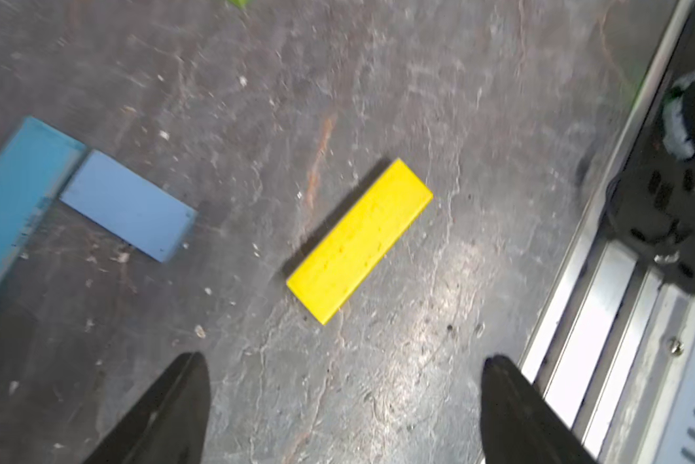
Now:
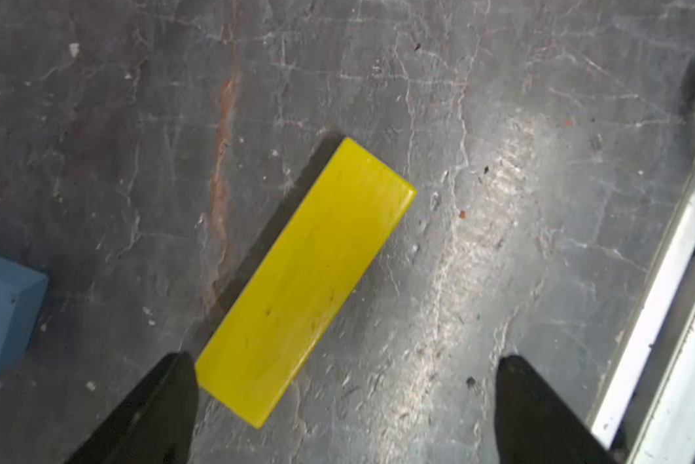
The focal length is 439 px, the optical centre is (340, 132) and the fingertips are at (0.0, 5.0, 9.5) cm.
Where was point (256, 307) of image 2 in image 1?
[333, 246]
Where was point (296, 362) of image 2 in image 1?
[349, 289]
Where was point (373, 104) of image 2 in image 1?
[409, 147]
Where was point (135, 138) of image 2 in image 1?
[269, 139]
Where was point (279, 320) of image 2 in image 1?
[345, 257]
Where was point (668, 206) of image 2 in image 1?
[568, 237]
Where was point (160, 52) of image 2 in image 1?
[293, 94]
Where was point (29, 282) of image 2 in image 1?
[190, 211]
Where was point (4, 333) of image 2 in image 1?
[176, 235]
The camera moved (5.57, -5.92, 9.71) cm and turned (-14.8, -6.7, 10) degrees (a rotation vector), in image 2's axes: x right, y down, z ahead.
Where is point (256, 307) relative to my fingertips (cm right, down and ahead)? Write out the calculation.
In image 1: (333, 246)
Lens distortion: small
With the camera's turn undone = (333, 246) rotated by (14.8, 6.7, -10) degrees = (394, 126)
Disparity in y = 126 - 307 = -181 px
Pixels from centre = 126 - 132 = -6 px
Depth = (focal length * move down - pixels from centre * move ahead) / disparity = (439 * (-5.92) - (-6) * 9.71) / (-181) = (-2598.88 - (-58.26)) / (-181) = -2540.62 / (-181) = 14.0 cm
Right of the camera: about -2.7 cm
Down from the camera: about 5.2 cm
From the fingertips = (right, down, depth) - fingertips = (-2.7, 5.2, 14.0) - (0.0, 5.0, 9.5) = (-2.7, 0.2, 4.5) cm
If I closed now, would that point be between the fingertips? no
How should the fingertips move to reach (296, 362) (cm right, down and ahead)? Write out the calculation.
In image 1: (349, 289)
Lens distortion: small
With the camera's turn undone = (349, 289) rotated by (14.8, 6.7, -10) degrees = (415, 163)
Disparity in y = 163 - 362 = -199 px
Pixels from centre = 163 - 132 = 31 px
Depth = (focal length * move down - pixels from centre * move ahead) / disparity = (439 * (-5.92) - 31 * 9.71) / (-199) = (-2598.88 - 301.01) / (-199) = -2899.89 / (-199) = 14.6 cm
Right of the camera: about -1.5 cm
Down from the camera: about 7.2 cm
From the fingertips = (right, down, depth) - fingertips = (-1.5, 7.2, 14.6) - (0.0, 5.0, 9.5) = (-1.5, 2.2, 5.1) cm
If I closed now, would that point be between the fingertips? no
